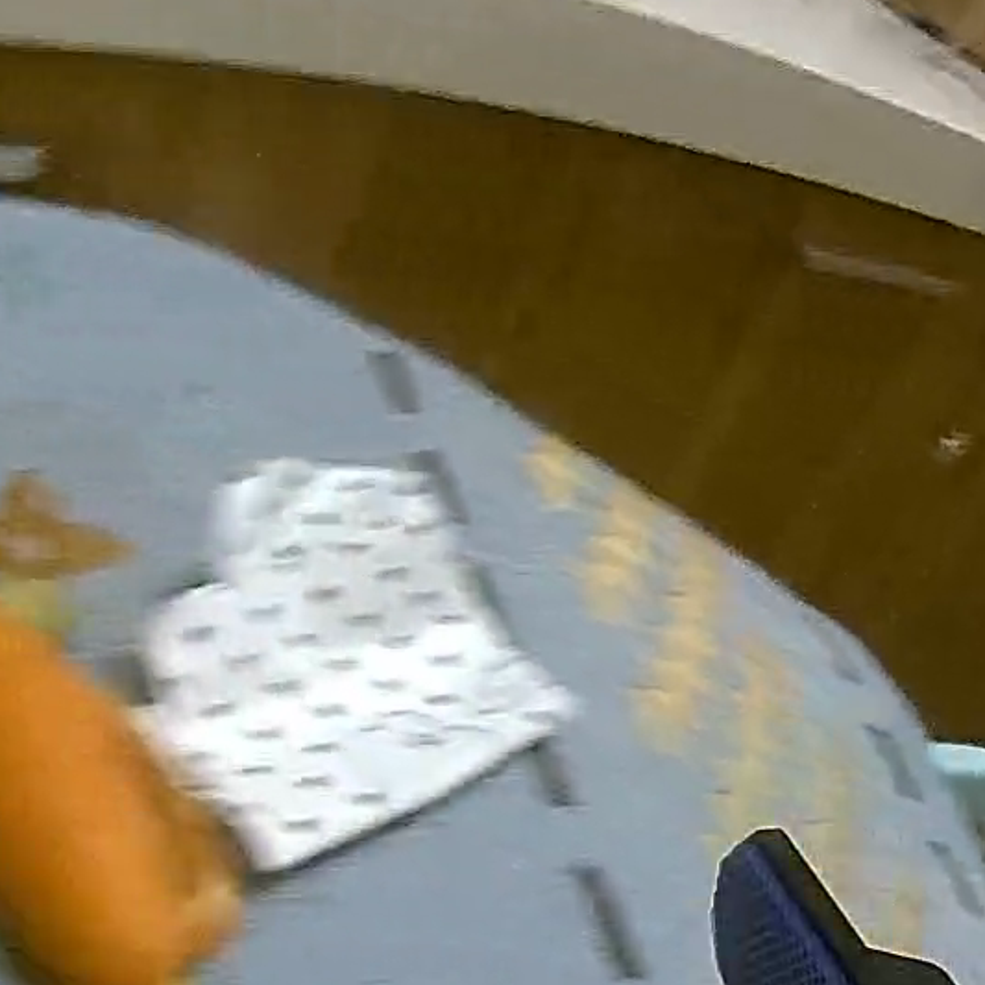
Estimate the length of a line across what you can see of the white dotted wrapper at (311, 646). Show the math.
True span ≈ 7.4 cm
Edge pixels: (214, 496), (418, 811)
Span in pixels = √((418 - 214)² + (811 - 496)²) = 375 px
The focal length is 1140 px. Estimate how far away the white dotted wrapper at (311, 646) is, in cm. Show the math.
Depth = focal length · true span / span in pixels = 1140 · 7.4 / 375 = 22.5 cm
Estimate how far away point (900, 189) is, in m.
0.480
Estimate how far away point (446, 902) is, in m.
0.211
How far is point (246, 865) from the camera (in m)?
0.205
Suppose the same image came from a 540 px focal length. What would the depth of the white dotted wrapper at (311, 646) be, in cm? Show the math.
Depth = focal length · true span / span in pixels = 540 · 7.4 / 375 = 10.7 cm
